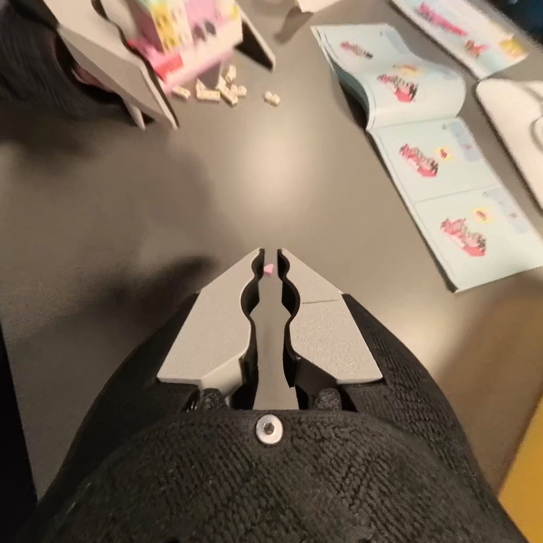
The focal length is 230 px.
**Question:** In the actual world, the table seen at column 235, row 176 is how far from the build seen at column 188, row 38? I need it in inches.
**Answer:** Roughly 4.5in in a straight line.

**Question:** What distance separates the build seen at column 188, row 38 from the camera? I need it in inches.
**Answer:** 4.2in from the camera.

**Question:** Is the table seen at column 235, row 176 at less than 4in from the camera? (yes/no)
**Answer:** no

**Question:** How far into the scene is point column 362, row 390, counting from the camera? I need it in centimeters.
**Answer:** Looks like 6.2cm.

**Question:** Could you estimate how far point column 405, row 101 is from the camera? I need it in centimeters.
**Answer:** 25.2cm, roughly.

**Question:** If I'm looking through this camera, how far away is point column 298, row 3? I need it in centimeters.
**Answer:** It's about 29.0cm away.

